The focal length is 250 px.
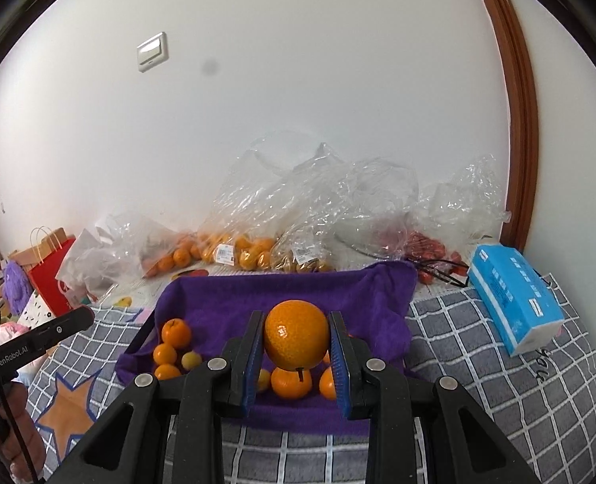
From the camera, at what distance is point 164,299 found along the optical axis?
13.16 inches

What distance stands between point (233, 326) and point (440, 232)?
374mm

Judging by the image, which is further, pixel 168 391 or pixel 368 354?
pixel 368 354

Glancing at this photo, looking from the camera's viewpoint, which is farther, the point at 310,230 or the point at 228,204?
the point at 228,204

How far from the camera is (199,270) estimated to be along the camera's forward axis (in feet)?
1.53

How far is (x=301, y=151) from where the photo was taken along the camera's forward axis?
452 millimetres

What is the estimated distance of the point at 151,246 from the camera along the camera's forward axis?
419mm

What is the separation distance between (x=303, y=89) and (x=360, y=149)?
0.16 meters

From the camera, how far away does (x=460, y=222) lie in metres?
0.37

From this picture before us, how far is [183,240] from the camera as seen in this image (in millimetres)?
510

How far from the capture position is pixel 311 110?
414mm

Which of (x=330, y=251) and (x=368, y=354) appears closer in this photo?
(x=368, y=354)

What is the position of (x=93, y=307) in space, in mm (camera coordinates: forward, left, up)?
(375, 439, -132)

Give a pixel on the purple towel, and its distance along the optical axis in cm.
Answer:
[371,303], 28.9 cm

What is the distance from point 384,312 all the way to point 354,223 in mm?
143

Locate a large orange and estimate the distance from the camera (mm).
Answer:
[296, 335], 96 mm

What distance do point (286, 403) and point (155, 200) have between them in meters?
0.55

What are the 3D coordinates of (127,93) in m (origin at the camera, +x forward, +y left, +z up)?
(0.414, 0.422, 0.380)

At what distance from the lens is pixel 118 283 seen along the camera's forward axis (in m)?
0.47
